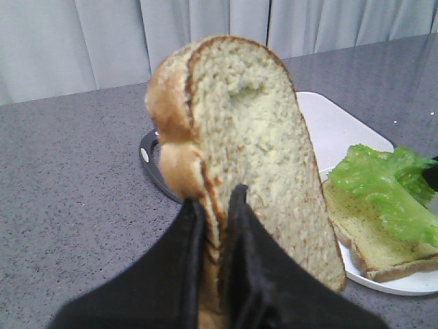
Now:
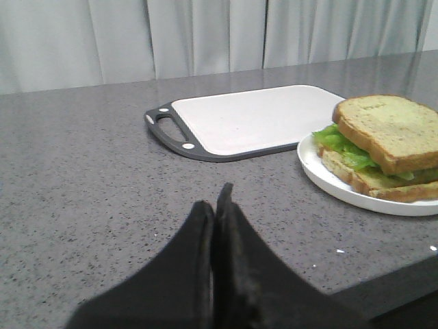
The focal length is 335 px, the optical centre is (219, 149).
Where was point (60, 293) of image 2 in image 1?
out of view
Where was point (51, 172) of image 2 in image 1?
[45, 228]
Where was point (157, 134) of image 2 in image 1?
[151, 175]
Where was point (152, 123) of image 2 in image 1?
[147, 160]
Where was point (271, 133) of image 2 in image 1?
hidden
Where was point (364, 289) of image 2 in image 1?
out of view
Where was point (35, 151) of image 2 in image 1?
[29, 196]
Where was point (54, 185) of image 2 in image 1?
[48, 248]
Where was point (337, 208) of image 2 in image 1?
hidden
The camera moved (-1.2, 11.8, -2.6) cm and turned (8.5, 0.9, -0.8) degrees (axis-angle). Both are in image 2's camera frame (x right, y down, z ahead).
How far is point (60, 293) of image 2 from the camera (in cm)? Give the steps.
In image 1: out of view, so can't triangulate
Estimated depth ≈ 24.3 cm
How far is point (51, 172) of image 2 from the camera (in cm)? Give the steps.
In image 1: (45, 228)
Lens distortion: small
Corrected for the turn = (45, 228) rotated by (-8.5, -0.9, 0.8) degrees = (28, 281)
Shift in y = 281 − 172 = 109 px
Pixels from centre = 281 − 149 = 132 px
Depth = (focal length × move down − pixels from centre × move ahead) ÷ shift = (335 × 11.8 − 132 × (-2.6)) ÷ 109 = (3953 − (-343.2)) ÷ 109 = 4296.2 ÷ 109 = 39.4 cm
